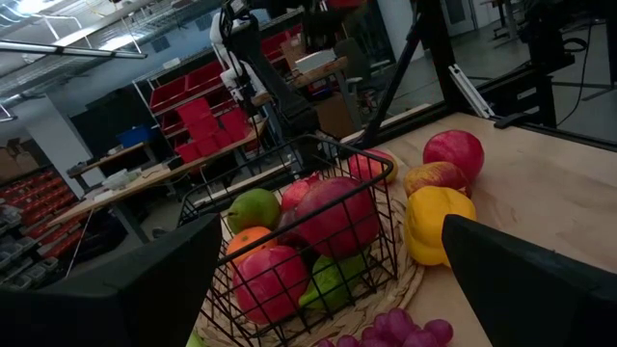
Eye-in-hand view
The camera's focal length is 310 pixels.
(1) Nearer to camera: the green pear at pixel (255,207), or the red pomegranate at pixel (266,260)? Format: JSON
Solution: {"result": "red pomegranate"}
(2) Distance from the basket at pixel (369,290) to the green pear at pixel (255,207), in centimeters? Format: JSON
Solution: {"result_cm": 19.8}
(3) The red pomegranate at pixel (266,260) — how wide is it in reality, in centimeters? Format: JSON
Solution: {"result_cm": 7.2}
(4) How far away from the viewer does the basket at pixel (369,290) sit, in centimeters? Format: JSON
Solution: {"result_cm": 32.3}
